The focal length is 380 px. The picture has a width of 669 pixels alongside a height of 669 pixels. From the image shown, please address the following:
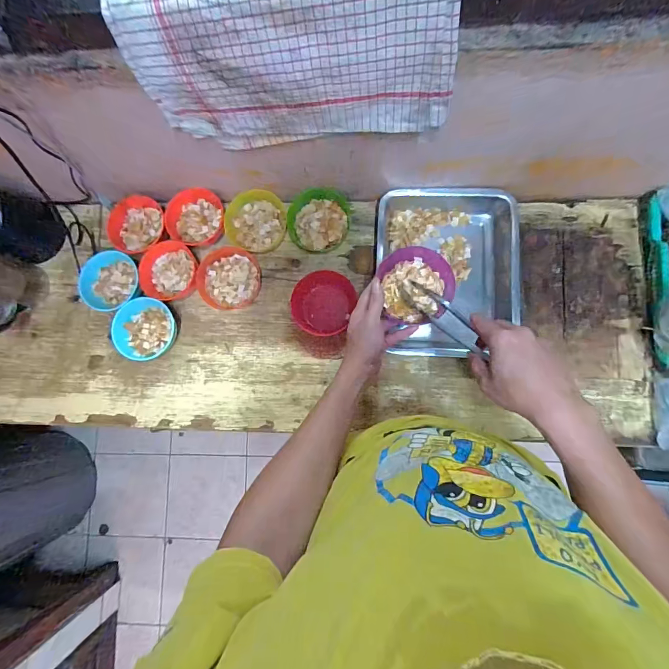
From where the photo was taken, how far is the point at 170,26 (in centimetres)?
39.3

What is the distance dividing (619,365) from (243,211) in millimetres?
733

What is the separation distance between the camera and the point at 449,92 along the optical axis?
17.64 inches

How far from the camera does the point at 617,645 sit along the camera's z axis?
0.608 ft

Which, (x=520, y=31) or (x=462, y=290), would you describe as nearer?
(x=520, y=31)

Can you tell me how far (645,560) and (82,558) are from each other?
1720 mm

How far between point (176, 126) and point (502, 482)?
0.584 m

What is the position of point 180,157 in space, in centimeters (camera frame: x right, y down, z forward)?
(-27.7, -32.0, 68.2)

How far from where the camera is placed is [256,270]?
27.78 inches

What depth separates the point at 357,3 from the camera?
374 millimetres

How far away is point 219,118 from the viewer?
0.505 m

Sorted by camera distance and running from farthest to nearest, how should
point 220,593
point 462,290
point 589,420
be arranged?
point 462,290 > point 589,420 > point 220,593

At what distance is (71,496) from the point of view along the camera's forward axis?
135.1cm

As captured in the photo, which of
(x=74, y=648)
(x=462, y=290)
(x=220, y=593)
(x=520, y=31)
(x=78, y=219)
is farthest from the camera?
(x=74, y=648)

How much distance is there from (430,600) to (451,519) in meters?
0.078

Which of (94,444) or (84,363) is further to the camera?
(94,444)

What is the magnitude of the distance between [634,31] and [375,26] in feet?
0.884

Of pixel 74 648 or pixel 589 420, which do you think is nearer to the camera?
pixel 589 420

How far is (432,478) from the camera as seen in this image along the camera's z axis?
321 millimetres

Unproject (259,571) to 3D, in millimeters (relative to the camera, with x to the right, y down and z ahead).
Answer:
(-56, 177, 282)

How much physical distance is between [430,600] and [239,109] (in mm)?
547

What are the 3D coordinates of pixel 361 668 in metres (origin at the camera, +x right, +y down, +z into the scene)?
(0.012, 0.153, 0.173)

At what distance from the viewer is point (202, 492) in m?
1.478
